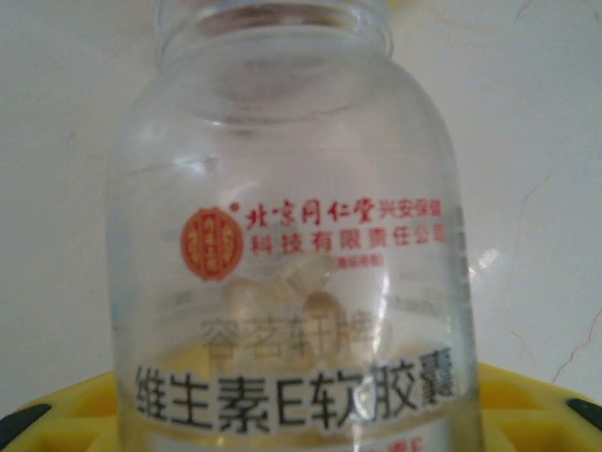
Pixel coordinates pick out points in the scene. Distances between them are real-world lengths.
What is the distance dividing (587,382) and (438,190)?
0.378 ft

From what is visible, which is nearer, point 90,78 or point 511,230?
point 90,78

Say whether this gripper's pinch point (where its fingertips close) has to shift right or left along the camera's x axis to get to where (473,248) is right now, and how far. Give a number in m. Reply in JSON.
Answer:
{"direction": "right", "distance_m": 0.075}

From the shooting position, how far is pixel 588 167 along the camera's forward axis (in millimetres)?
176

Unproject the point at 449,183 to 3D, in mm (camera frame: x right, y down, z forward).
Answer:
(65, -19, 163)

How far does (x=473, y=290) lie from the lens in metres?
0.163

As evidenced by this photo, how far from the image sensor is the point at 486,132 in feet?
0.553

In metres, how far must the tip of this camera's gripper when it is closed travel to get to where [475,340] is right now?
0.103

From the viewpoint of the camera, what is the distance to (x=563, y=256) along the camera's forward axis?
172 mm

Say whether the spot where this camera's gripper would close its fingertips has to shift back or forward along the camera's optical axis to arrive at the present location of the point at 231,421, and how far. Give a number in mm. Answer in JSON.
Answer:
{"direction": "back", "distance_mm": 34}

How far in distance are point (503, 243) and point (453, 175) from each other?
3.9 cm

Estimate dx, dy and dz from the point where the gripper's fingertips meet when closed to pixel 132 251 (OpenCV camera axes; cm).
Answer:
(-6.4, -2.5, 4.2)

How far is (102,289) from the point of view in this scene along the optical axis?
5.53 inches

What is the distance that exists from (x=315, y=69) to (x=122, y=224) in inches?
4.16

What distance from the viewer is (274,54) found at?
0.548 feet

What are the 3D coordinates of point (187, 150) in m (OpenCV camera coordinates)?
(-0.045, -0.030, 0.147)

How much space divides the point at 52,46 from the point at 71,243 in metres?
0.076

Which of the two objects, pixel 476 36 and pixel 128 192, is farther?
pixel 476 36

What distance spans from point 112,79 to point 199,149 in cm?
4.3

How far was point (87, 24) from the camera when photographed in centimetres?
14.4

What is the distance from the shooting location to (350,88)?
16.6cm

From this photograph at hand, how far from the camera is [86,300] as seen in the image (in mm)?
139

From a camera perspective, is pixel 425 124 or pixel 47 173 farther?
pixel 425 124

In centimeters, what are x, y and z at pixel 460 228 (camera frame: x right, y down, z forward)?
(7.0, 0.1, 16.3)

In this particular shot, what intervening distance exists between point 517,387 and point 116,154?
0.482 ft
